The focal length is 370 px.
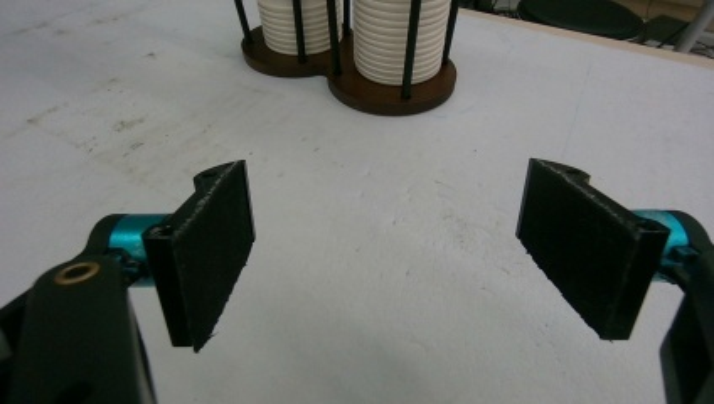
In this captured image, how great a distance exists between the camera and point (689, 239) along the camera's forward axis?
3.08 inches

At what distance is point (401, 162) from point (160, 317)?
162 mm

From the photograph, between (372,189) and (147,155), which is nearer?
(372,189)

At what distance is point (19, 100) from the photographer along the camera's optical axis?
0.297 m

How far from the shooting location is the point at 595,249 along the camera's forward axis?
8.2 cm

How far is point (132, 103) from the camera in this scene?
291 millimetres

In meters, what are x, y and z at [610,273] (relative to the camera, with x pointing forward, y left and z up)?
(0.078, -0.055, -0.015)

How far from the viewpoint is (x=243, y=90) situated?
0.302 meters

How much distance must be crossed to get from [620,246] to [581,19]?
1.051 metres

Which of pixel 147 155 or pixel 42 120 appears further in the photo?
pixel 42 120

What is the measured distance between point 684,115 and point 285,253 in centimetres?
31.1

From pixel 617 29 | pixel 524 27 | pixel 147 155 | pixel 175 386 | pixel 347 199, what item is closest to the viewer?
pixel 175 386

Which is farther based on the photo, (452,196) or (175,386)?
(452,196)

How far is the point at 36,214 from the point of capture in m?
0.213

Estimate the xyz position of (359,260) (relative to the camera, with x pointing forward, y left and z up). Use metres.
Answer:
(0.191, -0.002, -0.030)

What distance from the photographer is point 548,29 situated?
384 mm

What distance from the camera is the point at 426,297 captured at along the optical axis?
0.177m

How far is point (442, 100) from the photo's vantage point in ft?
0.932

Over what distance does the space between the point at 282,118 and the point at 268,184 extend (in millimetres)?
70

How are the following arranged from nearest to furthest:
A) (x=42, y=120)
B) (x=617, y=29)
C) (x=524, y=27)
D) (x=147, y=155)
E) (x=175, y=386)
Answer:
(x=175, y=386), (x=147, y=155), (x=42, y=120), (x=524, y=27), (x=617, y=29)

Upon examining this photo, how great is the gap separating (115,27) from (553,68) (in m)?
0.448

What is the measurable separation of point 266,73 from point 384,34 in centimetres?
11.5

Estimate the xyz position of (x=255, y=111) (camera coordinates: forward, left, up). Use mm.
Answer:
(281, 77, 70)
